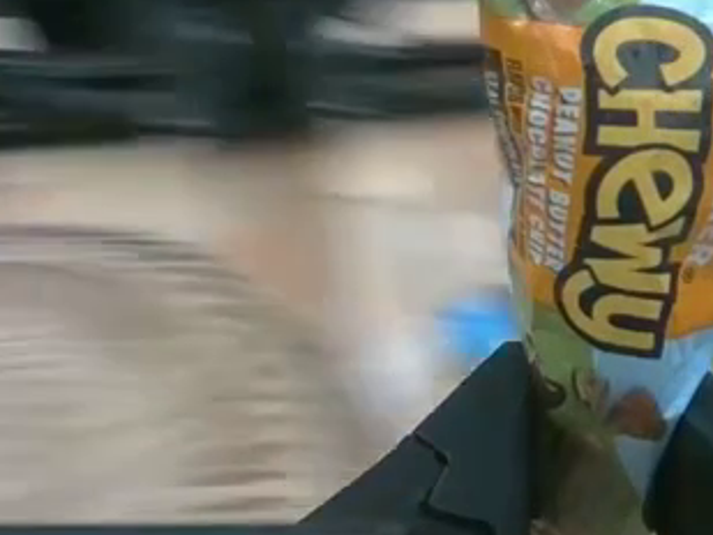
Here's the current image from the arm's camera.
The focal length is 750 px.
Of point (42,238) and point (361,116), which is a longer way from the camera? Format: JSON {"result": "point (361,116)"}
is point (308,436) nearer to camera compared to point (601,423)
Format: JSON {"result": false}
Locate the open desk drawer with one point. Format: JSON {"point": null}
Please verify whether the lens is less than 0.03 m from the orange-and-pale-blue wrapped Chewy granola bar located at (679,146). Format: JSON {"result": false}
